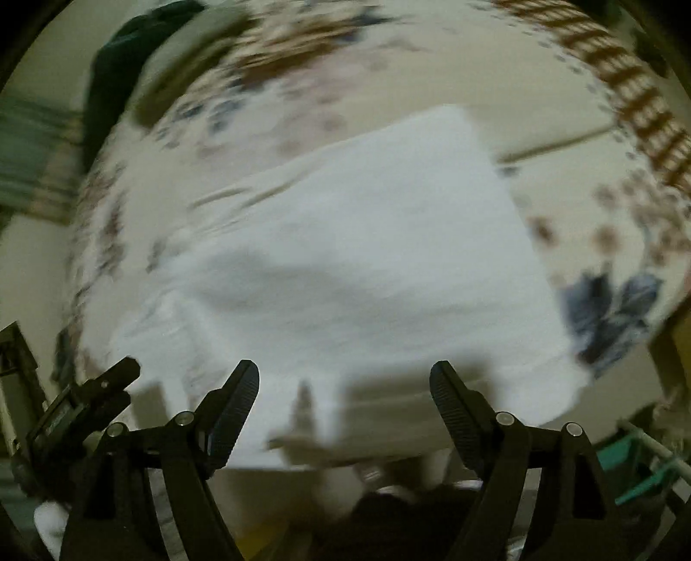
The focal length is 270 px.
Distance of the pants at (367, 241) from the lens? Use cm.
roughly 16.4 centimeters

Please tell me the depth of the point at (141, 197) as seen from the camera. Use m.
roughly 0.314 meters

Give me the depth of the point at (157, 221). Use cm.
roughly 27.5 centimeters

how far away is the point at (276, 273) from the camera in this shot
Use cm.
roughly 19.0 centimeters

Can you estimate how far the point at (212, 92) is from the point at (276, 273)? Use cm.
roughly 31.0 centimeters

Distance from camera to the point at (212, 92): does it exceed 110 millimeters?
yes

